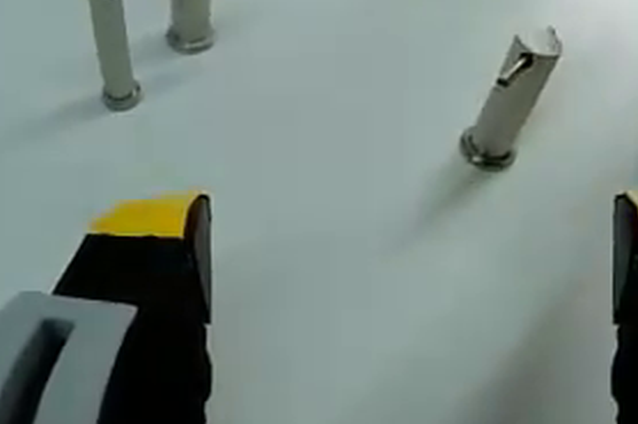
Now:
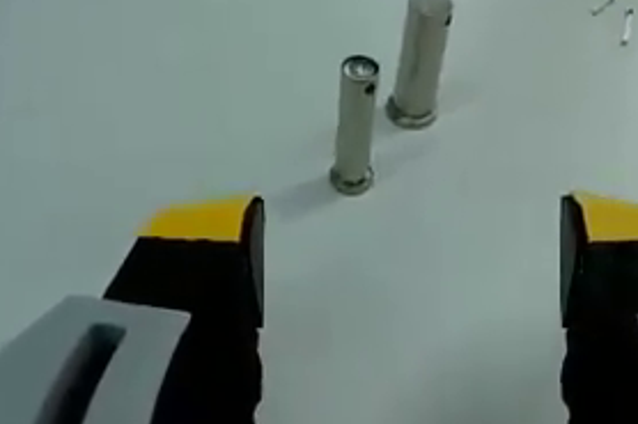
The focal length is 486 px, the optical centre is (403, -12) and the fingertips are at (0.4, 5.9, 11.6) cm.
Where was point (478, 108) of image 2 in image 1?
[260, 37]
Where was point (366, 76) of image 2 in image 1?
out of view
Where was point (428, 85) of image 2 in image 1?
[198, 8]
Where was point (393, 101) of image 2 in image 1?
[172, 29]
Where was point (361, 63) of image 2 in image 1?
out of view
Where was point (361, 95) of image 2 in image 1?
[105, 0]
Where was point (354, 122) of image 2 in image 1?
[105, 29]
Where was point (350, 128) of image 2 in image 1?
[103, 36]
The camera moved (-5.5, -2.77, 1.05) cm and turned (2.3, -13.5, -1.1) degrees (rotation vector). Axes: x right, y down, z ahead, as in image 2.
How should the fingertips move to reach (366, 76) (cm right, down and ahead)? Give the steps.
Match in image 1: out of view, so can't triangulate
Estimated depth ≈ 16.2 cm
Right of the camera = (x − centre x) × depth / focal length = (366 − 403) × 16.2 / 486 = -1.2 cm
Down from the camera = (y − centre y) × depth / focal length = (76 − (-12)) × 16.2 / 486 = 2.9 cm
Offset = (right, down, depth) − fingertips = (-1.2, 2.9, 16.2) − (0.4, 5.9, 11.6) = (-1.6, -3.0, 4.6) cm
Is that point where the fingertips would close? no
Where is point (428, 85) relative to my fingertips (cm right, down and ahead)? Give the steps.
Match in image 1: (198, 8)
Lens distortion: too large to triangulate
Estimated depth ≈ 21.9 cm
Right of the camera = (x − centre x) × depth / focal length = (428 − 403) × 21.9 / 486 = 1.1 cm
Down from the camera = (y − centre y) × depth / focal length = (85 − (-12)) × 21.9 / 486 = 4.4 cm
Offset = (right, down, depth) − fingertips = (1.1, 4.4, 21.9) − (0.4, 5.9, 11.6) = (0.7, -1.5, 10.3) cm
Is that point where the fingertips would close? no
